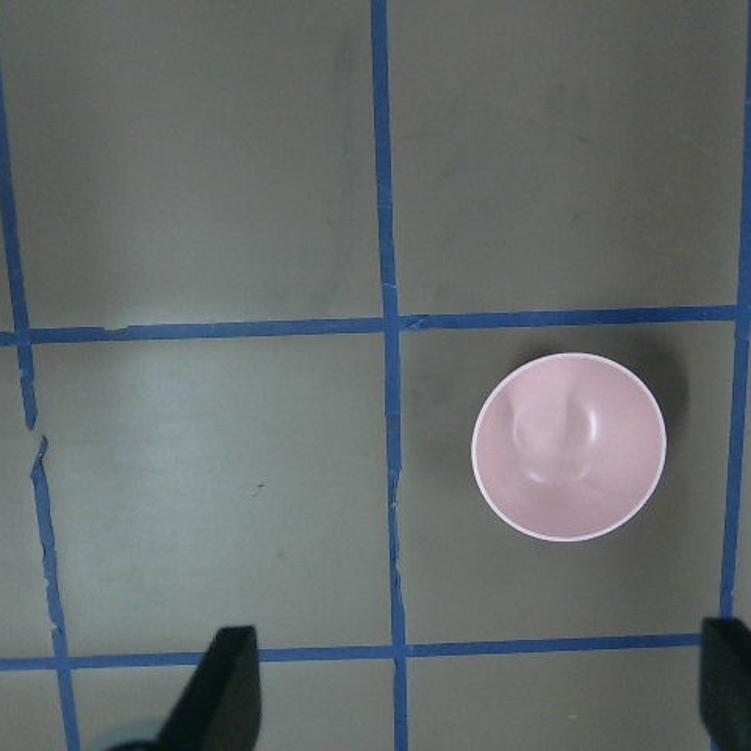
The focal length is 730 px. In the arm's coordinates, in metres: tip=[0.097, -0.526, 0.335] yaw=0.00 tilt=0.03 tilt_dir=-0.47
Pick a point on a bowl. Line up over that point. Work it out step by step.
Bowl: pixel (568, 446)
Going straight down, the gripper lands at: (430, 406)
Offset right in the image ≈ 0.093 m
Offset up in the image ≈ -0.030 m
Image right, in the arm's axes = (cos(yaw), sin(yaw)) = (cos(0.00), sin(0.00)) = (1.000, 0.000)
Image up, in the arm's axes = (-sin(yaw), cos(yaw)) = (0.000, 1.000)
Move = offset right · image right + offset up · image up = 0.093 · (1.000, 0.000) + (-0.030) · (0.000, 1.000) = (0.093, -0.030) m
Target = tip + move = (0.097, -0.526) + (0.093, -0.030) = (0.190, -0.556) m
Length of the move = √(0.093² + (-0.030)²) = 0.098 m
Lined up already (within 0.02 m)? 0.098 ≥ 0.02, so no
